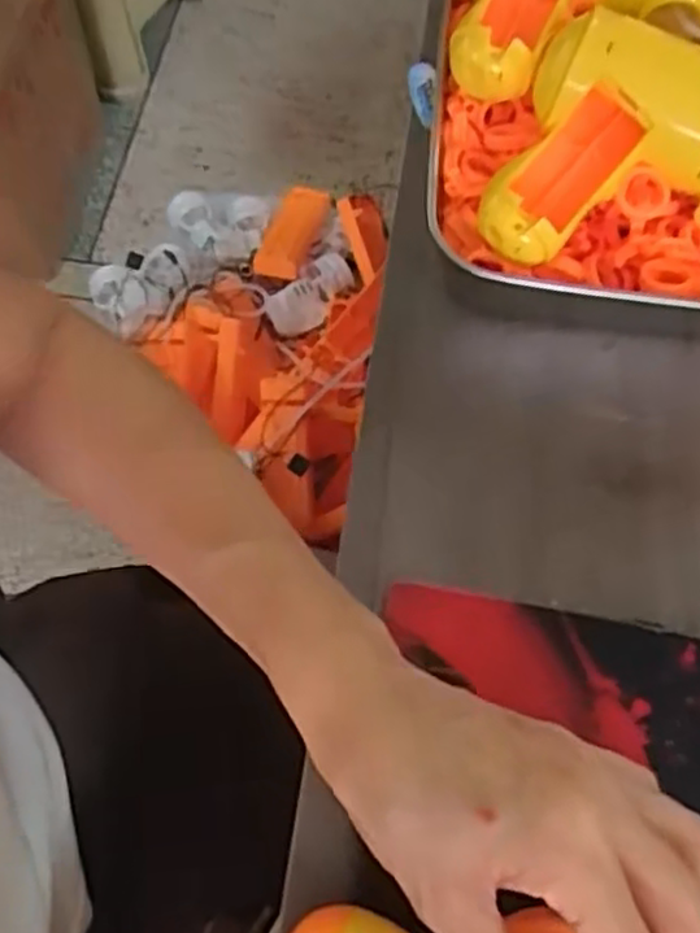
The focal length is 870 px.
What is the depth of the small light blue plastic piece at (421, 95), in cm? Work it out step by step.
Edges: (424, 61), (424, 128)
Actual span: about 3.8 cm
Span in pixels = 128 - 61 = 67 px
Distance from the camera = focal length * actual span / span in pixels = 870 * 3.8 / 67 = 49.3 cm
